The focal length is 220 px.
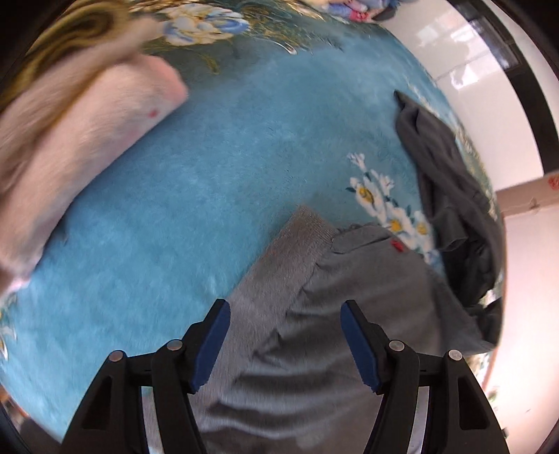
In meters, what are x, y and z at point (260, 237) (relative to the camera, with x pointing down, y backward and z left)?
(-0.003, -0.173, 0.017)

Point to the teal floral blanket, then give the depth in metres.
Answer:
[210, 175], 0.163 metres

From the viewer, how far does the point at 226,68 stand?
0.191m

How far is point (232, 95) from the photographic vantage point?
0.611 feet

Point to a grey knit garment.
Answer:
(335, 314)

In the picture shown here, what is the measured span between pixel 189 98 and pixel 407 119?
35.8 cm

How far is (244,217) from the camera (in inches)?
6.67

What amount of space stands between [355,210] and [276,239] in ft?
0.368

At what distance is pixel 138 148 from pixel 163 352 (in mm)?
158

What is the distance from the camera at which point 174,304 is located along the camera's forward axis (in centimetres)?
13.2

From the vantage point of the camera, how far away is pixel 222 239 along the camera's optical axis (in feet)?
0.519

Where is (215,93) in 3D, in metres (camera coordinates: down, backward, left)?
(-0.155, -0.178, 0.069)

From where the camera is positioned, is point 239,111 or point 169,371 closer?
point 169,371

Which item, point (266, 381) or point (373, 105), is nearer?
point (266, 381)

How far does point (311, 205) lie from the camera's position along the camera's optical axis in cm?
20.5

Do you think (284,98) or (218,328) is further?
(284,98)

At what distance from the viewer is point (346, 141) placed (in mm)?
249

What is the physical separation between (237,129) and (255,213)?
0.086 meters

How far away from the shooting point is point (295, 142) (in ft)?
0.687
